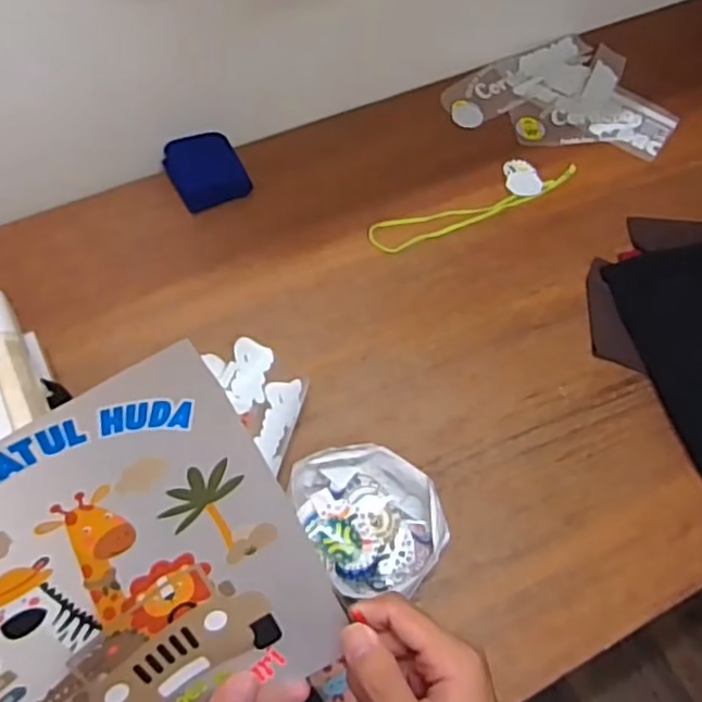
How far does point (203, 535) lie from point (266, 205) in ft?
2.769

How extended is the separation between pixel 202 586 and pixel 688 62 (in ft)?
4.703

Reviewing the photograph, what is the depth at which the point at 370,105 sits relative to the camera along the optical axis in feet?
4.026

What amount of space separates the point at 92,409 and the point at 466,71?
119.7 centimetres

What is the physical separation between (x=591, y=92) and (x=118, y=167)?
0.841m

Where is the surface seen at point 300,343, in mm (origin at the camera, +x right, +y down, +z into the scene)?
(-72, -10, 980)

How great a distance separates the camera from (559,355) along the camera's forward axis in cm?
100.1

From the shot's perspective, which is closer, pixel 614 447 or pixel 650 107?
pixel 614 447

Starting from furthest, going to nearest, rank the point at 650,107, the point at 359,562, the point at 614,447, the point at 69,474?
the point at 650,107
the point at 614,447
the point at 359,562
the point at 69,474

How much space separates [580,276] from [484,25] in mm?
523

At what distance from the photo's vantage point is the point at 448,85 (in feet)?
4.117

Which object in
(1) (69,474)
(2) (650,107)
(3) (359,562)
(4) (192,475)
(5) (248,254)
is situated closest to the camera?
(1) (69,474)

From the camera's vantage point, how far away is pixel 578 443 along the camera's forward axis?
3.047 ft

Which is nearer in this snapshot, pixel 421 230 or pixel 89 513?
pixel 89 513

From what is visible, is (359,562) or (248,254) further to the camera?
(248,254)

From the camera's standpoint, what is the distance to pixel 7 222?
42.43 inches

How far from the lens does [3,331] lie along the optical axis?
30.32 inches

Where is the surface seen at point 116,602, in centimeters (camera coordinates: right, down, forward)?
(-9.9, 10.6, 29.2)

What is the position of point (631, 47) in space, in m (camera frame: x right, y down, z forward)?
(0.552, -0.597, 1.357)

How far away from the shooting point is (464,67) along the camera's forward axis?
127.2 centimetres

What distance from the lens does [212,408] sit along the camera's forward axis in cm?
28.1

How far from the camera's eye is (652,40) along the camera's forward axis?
53.72 inches
